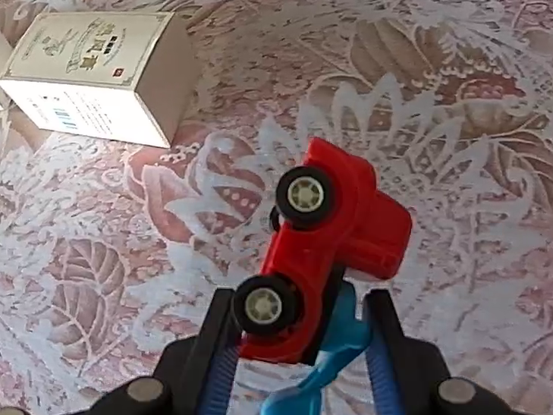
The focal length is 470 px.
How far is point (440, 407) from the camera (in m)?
0.072
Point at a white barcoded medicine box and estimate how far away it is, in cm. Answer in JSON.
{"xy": [99, 74], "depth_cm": 19.9}
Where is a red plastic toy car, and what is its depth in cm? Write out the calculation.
Position in the image: (340, 224)
Endpoints: (284, 363), (364, 160)
Size in pixels = sqrt((364 - 284)**2 + (363 - 160)**2) = 218 px
True size ~ 4.9 cm
Distance from the camera = focal length * true size / size in pixels = 470 * 4.9 / 218 = 10.6 cm
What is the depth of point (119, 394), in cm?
7.4
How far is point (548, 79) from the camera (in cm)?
24.7
